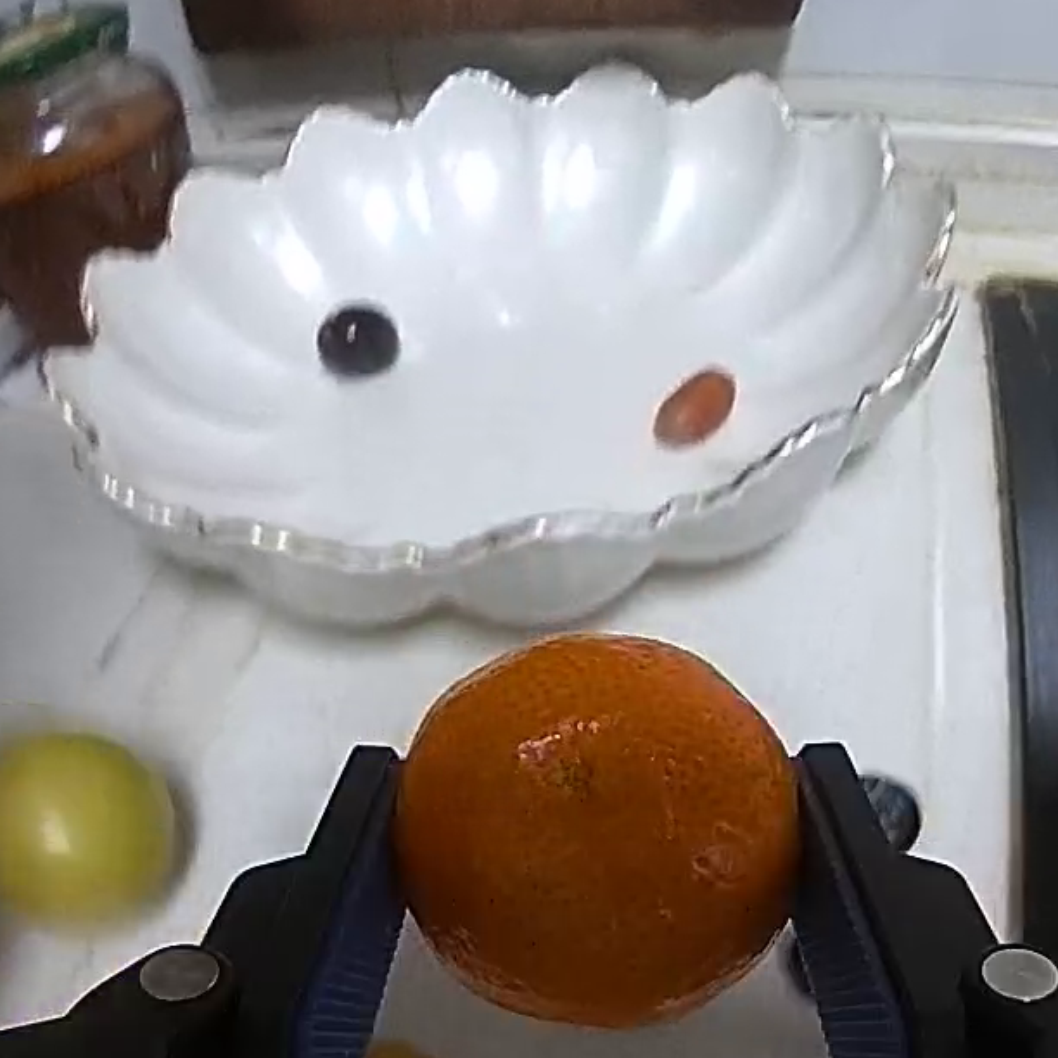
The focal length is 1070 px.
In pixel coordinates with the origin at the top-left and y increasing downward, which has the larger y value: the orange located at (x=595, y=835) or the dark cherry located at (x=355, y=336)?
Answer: The orange
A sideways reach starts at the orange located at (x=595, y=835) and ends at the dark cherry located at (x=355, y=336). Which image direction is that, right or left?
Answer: Left
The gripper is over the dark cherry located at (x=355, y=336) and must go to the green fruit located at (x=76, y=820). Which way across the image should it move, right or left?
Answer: Left
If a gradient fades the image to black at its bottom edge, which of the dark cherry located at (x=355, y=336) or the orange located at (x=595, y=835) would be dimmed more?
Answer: The orange
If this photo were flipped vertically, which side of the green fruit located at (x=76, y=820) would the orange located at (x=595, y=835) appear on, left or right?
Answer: Right
